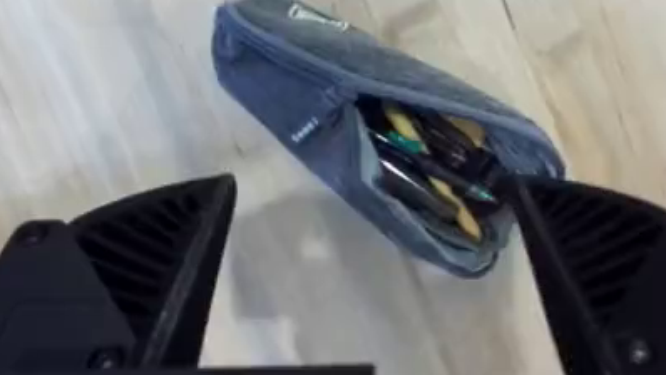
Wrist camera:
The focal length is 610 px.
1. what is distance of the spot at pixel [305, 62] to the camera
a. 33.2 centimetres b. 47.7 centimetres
a
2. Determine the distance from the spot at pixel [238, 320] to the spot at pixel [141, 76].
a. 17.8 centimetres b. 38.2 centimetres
a
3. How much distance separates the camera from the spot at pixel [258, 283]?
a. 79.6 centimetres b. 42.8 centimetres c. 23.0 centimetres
b
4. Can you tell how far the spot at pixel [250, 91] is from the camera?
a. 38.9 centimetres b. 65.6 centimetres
a
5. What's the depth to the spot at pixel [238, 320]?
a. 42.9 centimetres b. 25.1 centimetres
a
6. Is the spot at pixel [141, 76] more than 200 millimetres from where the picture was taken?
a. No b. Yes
b
